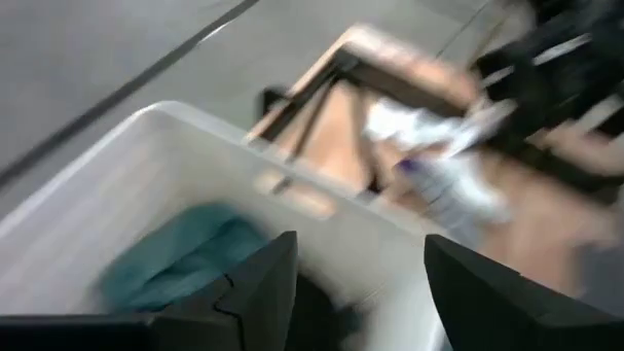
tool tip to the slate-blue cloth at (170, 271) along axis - 21.4 centimetres.
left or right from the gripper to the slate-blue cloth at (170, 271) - Left.
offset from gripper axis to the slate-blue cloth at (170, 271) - 18.9 centimetres to the left; 15.4 centimetres down.
